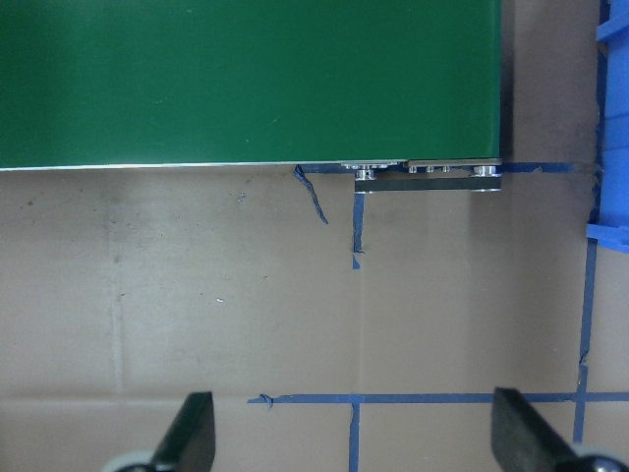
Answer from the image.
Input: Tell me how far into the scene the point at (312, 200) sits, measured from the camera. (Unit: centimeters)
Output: It's about 46 cm away.
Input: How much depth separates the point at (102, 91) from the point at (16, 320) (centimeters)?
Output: by 9 cm
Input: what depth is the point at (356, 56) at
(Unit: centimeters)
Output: Roughly 38 cm from the viewpoint.
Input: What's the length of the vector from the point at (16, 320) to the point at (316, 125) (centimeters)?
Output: That's roughly 37 cm.
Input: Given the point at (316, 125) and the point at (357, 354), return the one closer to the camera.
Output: The point at (316, 125) is closest.
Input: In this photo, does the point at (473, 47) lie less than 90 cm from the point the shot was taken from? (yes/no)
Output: Yes
